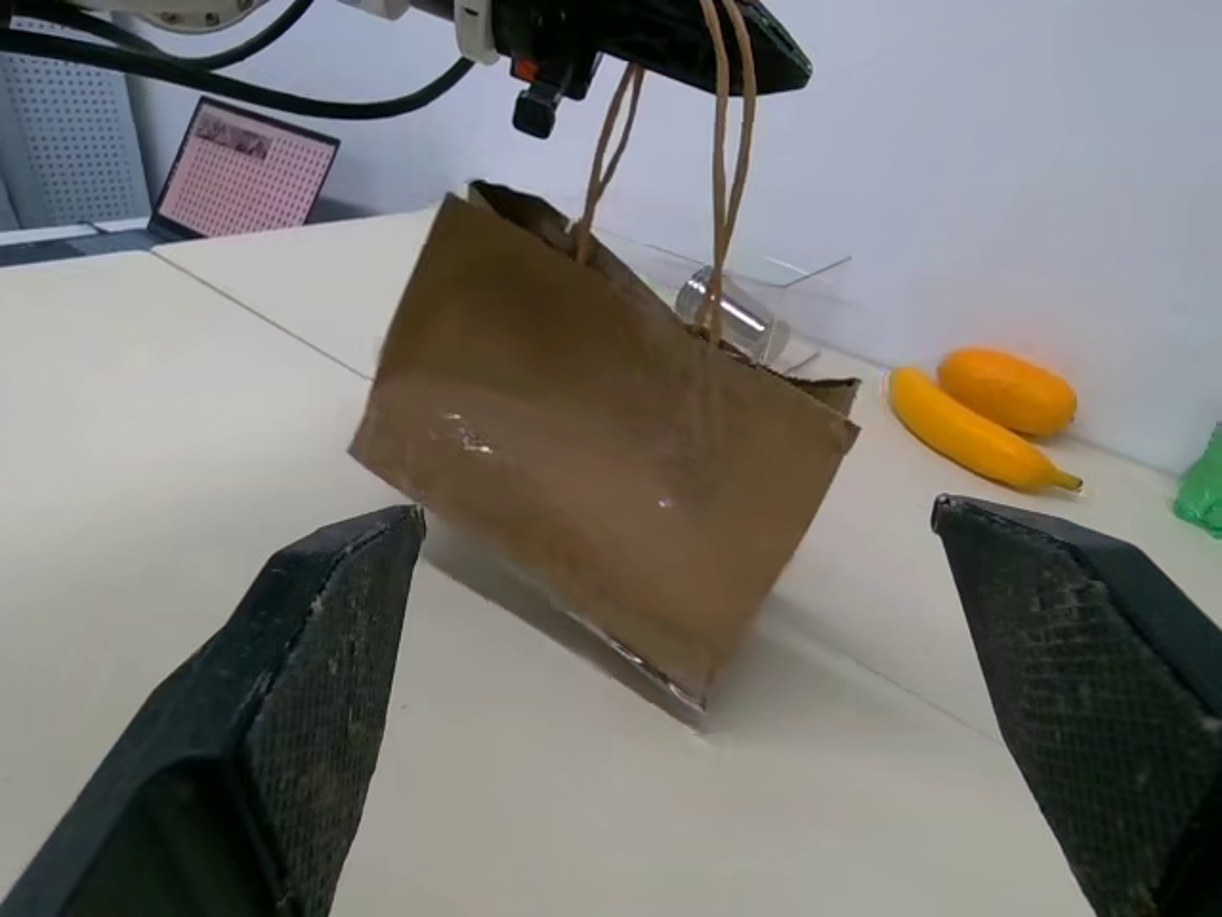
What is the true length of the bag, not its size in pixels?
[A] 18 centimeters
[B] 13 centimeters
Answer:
A
